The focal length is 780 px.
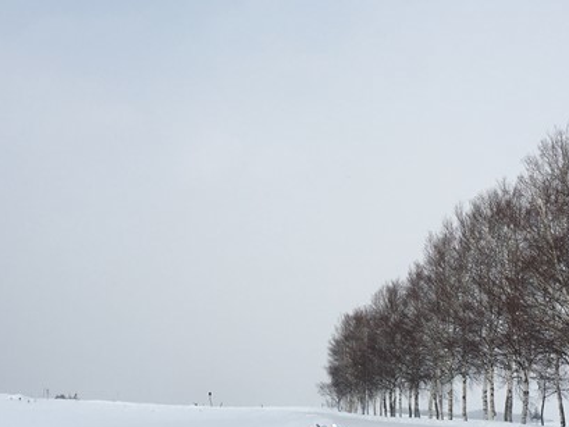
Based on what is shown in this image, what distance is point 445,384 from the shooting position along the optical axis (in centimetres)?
6349

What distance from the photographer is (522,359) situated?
40510 millimetres

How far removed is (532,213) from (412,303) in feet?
83.1

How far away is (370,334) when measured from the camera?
7539 centimetres

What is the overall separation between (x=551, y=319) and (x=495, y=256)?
34.8 feet

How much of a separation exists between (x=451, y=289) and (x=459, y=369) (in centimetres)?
681

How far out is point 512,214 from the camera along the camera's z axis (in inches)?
1520

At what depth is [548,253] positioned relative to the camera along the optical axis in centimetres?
3338

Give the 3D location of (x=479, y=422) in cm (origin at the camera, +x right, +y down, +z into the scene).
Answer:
(1077, 1153, 4247)

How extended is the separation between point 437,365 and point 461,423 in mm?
13466

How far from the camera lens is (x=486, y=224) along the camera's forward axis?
4530 centimetres

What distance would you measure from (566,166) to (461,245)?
13.7 meters

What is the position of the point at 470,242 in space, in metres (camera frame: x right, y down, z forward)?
(11.21, 1.79, 47.01)

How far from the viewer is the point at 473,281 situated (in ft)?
147

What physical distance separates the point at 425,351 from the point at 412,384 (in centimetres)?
749

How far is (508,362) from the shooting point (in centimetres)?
4309

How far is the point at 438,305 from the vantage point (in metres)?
51.3

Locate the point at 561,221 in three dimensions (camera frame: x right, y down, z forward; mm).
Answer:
(12179, 397, 34483)
